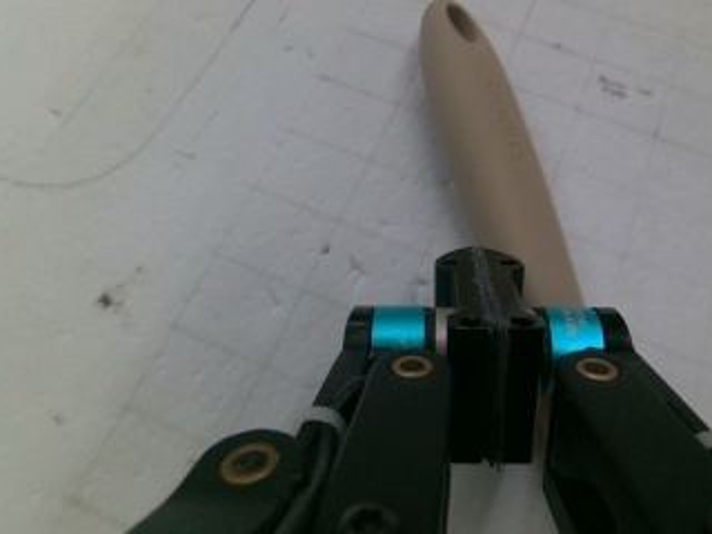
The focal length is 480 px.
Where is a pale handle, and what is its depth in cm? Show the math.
Pixel: (470, 99)
Edges: (454, 170), (530, 144)
Span in pixels = √((530 − 454)² + (170 − 144)²) = 80 px
Actual span ≈ 1.7 cm
Depth = focal length × actual span ÷ span in pixels = 480 × 1.7 ÷ 80 = 10.2 cm
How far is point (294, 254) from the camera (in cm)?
12.1
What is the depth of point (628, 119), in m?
0.14
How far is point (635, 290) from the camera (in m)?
0.12
